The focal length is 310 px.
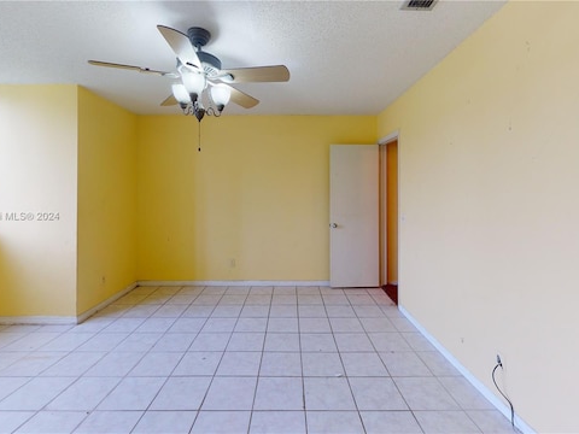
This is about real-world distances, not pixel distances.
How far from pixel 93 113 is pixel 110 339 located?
235 centimetres

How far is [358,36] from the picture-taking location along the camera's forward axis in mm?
2129

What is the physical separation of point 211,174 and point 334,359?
9.75 ft

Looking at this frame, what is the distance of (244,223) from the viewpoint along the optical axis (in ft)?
14.4

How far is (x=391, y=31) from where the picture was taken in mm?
2064

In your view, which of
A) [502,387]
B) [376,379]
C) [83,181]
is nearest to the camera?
[502,387]

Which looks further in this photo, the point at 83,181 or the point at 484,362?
the point at 83,181

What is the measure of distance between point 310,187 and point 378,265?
1.46 meters

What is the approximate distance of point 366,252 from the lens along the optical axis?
4324 millimetres

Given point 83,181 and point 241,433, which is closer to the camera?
point 241,433

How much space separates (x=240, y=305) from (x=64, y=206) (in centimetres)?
213

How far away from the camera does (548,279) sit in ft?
4.93

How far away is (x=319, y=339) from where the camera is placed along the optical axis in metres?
2.81

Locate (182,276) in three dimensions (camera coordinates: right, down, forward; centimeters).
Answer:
(-153, 85, 442)

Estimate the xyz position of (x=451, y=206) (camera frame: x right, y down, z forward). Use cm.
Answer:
(127, -8, 241)

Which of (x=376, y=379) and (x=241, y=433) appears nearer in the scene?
(x=241, y=433)

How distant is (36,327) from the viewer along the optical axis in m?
3.10

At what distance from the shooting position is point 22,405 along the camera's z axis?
6.32ft

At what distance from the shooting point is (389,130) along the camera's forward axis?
3843mm

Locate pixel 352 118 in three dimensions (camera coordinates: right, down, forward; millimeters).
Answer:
(896, -1391, 4364)

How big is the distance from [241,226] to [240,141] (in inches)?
46.8

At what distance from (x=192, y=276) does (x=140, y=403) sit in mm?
2528

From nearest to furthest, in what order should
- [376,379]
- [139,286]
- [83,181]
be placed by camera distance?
[376,379] → [83,181] → [139,286]
